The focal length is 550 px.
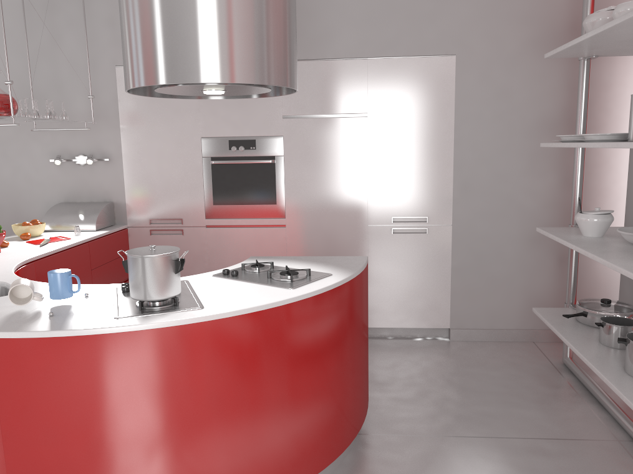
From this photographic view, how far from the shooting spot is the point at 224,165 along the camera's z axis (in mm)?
4021

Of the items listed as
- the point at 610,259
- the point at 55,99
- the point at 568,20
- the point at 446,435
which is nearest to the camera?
the point at 610,259

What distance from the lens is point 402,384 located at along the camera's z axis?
3355mm

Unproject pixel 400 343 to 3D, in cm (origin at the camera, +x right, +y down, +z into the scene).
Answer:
(62, 78, 404)

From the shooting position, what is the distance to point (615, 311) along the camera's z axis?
303cm

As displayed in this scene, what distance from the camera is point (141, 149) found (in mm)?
4051

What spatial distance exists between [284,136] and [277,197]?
445 millimetres

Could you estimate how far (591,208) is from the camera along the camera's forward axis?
385cm

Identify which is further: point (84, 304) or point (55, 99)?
point (55, 99)

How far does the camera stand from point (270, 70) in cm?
190

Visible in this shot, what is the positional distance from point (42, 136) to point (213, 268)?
1594 millimetres

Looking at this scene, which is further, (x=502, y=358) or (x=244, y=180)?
(x=244, y=180)

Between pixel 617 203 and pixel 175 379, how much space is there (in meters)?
3.31

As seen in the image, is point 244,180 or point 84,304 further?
point 244,180

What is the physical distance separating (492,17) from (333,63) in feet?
3.62

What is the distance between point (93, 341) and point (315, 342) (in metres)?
0.84

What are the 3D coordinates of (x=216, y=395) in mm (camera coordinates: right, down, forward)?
(-349, 557, 1934)

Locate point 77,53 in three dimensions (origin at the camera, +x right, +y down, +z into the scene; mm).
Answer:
(-1716, -1317, 3977)

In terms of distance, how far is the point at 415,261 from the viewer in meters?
4.02

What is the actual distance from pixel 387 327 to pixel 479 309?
0.68 m

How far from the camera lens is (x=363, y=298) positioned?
2613mm

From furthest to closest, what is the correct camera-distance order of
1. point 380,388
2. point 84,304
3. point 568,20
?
point 568,20, point 380,388, point 84,304

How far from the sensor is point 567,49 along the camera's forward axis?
2.92 m
